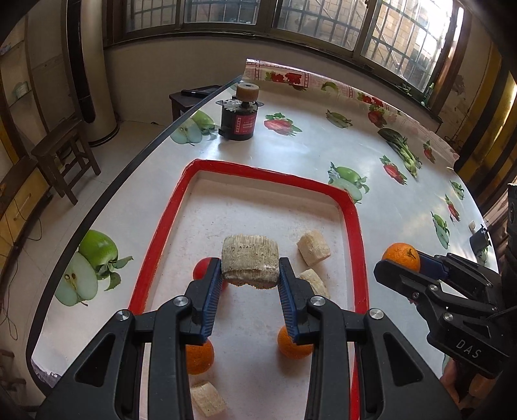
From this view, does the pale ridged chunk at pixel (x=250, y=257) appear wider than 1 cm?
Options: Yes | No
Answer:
Yes
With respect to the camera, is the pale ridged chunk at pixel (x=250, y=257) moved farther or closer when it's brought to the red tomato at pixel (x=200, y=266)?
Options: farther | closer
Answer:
farther
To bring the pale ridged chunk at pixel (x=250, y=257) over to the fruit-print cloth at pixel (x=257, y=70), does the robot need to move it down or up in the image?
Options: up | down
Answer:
up
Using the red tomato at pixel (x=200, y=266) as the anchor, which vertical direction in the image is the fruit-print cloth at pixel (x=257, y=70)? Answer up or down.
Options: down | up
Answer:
up
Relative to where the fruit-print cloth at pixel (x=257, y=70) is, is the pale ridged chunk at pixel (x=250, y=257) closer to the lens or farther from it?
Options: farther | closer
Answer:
closer
